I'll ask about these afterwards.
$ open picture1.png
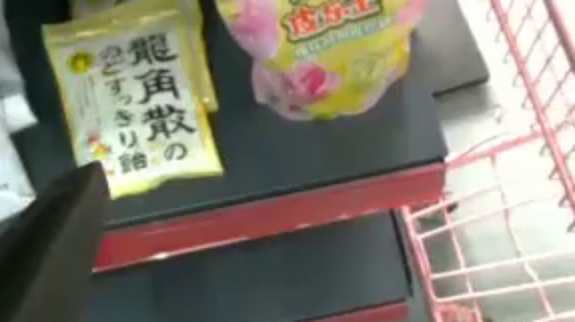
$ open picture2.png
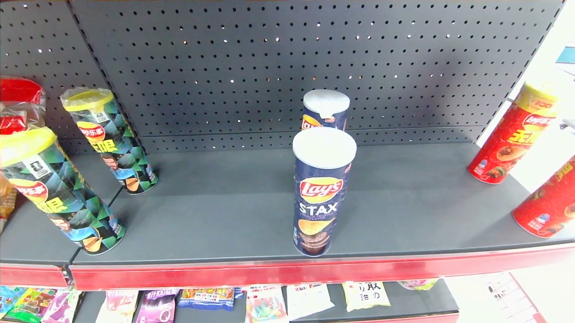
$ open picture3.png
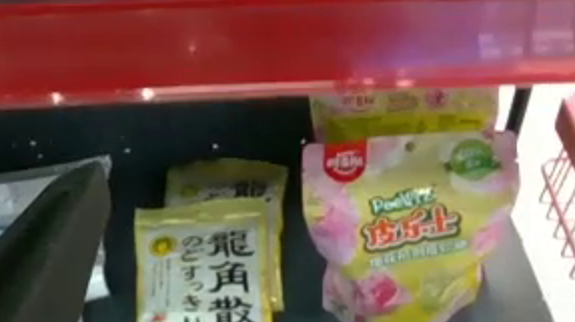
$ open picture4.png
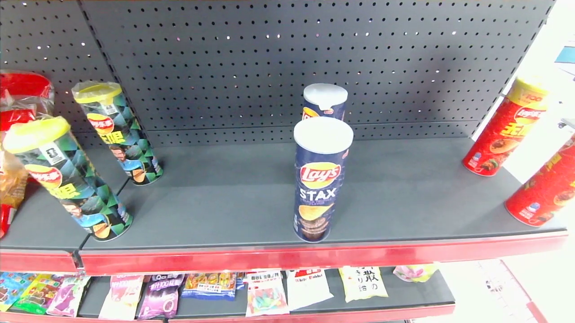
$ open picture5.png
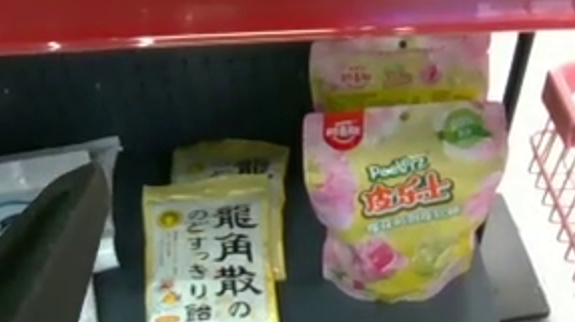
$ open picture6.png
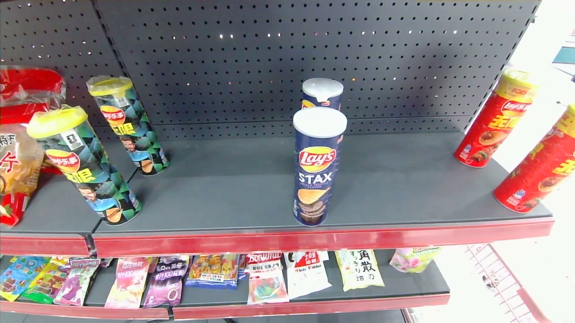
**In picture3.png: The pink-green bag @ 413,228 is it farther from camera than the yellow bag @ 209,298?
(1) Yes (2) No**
(2) No

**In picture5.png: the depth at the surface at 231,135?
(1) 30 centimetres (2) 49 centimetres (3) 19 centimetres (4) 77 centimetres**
(4) 77 centimetres

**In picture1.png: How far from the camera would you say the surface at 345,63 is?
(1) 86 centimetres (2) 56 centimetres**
(2) 56 centimetres

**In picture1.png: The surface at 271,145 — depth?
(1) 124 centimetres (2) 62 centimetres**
(2) 62 centimetres

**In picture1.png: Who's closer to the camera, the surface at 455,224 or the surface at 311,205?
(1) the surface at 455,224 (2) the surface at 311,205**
(2) the surface at 311,205

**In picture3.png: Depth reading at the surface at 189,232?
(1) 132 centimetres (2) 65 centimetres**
(2) 65 centimetres

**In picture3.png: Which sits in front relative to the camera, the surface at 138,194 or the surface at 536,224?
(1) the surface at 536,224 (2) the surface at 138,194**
(2) the surface at 138,194

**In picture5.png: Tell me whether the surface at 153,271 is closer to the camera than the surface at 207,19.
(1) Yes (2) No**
(2) No

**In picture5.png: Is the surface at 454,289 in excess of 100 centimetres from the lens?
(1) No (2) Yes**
(1) No

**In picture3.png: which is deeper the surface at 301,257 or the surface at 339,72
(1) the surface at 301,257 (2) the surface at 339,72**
(1) the surface at 301,257

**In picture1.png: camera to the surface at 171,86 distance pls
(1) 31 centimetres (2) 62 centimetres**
(2) 62 centimetres

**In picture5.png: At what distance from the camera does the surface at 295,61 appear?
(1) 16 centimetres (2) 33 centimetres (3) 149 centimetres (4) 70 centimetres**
(4) 70 centimetres

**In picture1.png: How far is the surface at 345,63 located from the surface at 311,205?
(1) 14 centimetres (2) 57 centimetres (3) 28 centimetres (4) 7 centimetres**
(1) 14 centimetres

